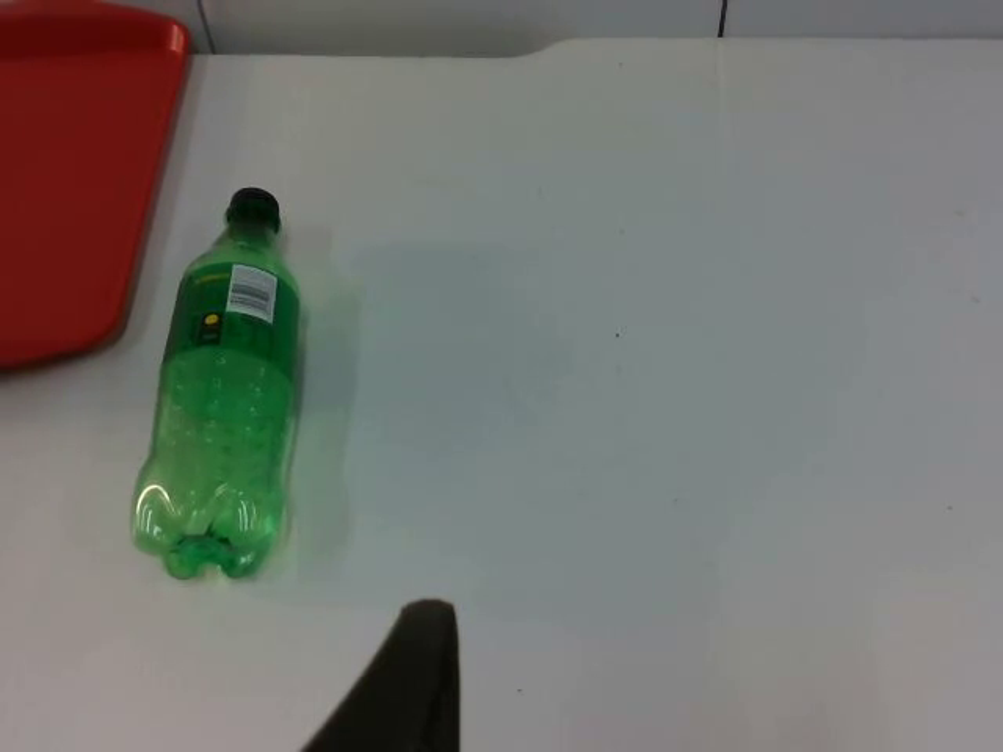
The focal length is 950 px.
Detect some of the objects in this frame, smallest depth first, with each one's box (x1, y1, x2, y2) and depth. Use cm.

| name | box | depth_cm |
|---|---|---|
| green plastic bottle | [132, 188, 299, 578] | 42.1 |
| red plastic tray | [0, 0, 188, 368] | 70.9 |

